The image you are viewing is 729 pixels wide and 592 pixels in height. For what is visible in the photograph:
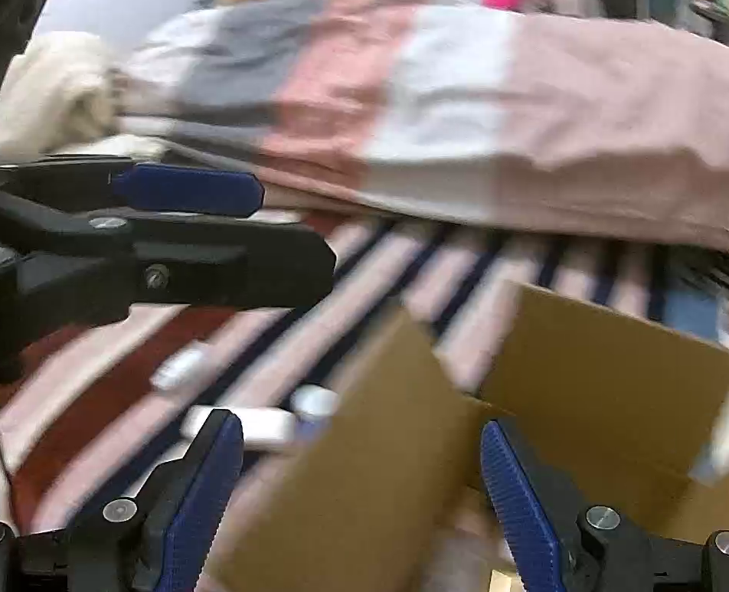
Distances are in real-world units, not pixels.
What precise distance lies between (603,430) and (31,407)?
19.70 inches

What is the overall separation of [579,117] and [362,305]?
0.317 meters

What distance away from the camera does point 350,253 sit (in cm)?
56.0

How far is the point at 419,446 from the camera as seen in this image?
21.4 centimetres

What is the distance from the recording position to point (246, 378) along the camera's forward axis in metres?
0.414

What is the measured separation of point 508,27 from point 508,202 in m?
0.286

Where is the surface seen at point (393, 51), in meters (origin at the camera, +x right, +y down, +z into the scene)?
(0.041, -0.341, 0.597)

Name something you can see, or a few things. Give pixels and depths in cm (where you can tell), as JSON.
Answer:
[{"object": "open cardboard box", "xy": [610, 361], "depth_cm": 20.0}, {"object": "striped bedspread", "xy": [281, 315]}]

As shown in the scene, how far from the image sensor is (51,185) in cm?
13.1

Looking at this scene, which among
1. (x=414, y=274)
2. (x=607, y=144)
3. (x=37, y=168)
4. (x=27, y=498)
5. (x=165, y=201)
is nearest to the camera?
(x=37, y=168)

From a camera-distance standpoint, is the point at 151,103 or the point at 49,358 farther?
the point at 151,103

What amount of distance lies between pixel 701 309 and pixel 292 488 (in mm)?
476

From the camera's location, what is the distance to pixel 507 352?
22.6cm

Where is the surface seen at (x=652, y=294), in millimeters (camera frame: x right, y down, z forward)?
(318, -2, 451)

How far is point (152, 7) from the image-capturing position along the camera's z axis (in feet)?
6.649

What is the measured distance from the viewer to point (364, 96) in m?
0.584

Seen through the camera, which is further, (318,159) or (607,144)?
(318,159)

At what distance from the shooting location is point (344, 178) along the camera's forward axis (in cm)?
59.5
